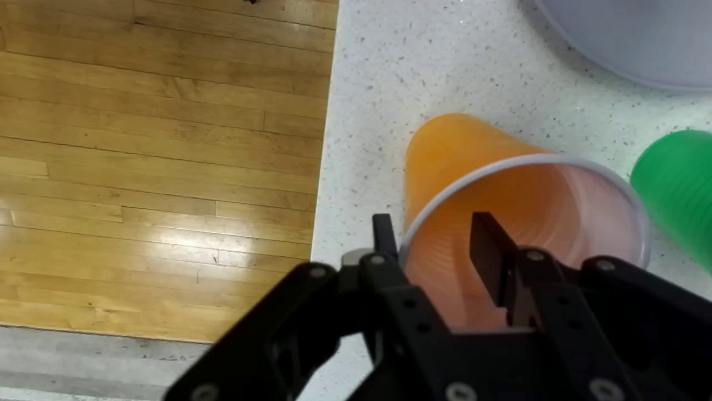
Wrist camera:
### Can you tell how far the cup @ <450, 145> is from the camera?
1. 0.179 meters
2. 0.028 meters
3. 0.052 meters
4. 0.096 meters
1

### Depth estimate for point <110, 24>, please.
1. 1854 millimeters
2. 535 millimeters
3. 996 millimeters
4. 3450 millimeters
3

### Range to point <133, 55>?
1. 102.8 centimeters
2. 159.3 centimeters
1

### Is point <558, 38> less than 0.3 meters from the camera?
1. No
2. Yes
2

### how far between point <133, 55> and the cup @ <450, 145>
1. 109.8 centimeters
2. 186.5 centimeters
1

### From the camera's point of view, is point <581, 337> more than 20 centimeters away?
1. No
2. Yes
1

